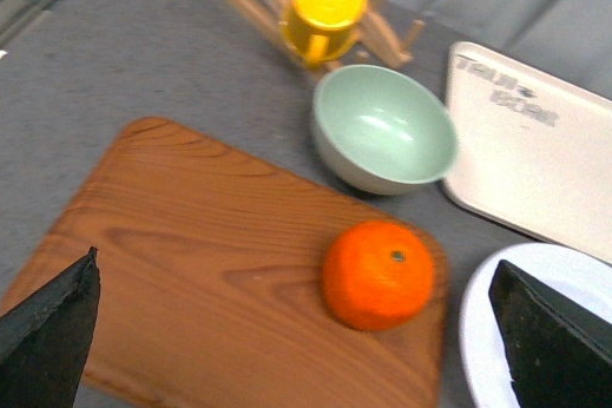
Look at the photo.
1. Grasp planning: width of the orange in cm? Digits only.
7.9
2. Camera-to-orange range in cm? Digits only.
30.5
